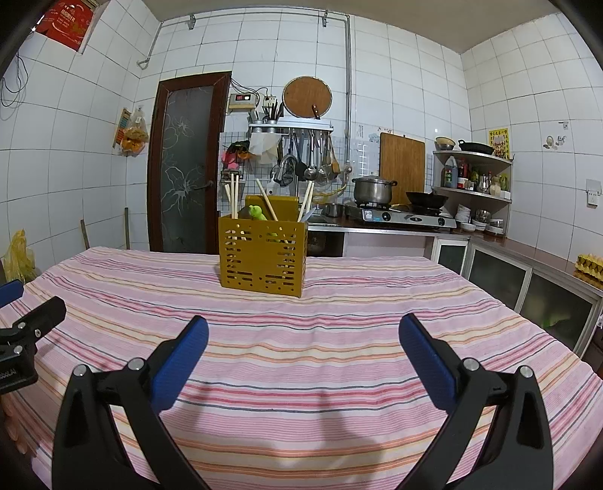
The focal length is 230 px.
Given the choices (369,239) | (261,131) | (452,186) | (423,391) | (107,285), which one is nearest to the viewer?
(423,391)

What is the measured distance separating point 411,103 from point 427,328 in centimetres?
203.8

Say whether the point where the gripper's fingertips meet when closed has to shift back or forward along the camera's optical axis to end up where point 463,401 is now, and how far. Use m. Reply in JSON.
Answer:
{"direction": "back", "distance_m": 0.086}

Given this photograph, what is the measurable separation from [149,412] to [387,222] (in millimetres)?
1354

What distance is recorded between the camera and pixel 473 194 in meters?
1.449

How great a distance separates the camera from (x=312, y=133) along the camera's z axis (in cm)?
152.2

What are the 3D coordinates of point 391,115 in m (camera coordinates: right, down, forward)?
(0.730, -1.084, 1.595)

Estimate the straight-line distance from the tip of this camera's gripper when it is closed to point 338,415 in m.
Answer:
0.117

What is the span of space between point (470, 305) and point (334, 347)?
270mm

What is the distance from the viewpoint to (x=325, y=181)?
5.338 feet

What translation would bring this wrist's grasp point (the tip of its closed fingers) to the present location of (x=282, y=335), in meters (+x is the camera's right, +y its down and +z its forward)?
(-0.026, 0.074, 0.149)

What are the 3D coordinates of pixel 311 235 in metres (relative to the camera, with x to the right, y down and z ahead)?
(0.051, -0.065, 1.254)

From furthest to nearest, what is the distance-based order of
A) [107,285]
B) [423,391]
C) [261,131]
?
[261,131], [107,285], [423,391]

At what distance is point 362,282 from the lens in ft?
1.480

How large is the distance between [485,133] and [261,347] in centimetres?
247.6

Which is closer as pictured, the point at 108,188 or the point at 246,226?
the point at 246,226

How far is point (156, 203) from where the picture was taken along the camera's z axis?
1.599 meters

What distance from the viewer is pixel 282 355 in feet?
0.792

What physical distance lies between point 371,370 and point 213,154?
1738mm

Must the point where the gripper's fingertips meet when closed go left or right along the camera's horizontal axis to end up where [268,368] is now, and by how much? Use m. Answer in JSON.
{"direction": "left", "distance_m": 0.036}

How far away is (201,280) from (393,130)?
1842mm

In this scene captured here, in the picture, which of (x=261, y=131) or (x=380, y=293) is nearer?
(x=380, y=293)

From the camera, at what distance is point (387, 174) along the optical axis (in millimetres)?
1686

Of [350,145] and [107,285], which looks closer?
[107,285]

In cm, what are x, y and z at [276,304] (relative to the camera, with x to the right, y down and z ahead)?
(-4.0, 8.8, 35.2)

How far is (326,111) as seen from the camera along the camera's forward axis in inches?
60.39

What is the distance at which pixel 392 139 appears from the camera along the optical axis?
5.336 ft
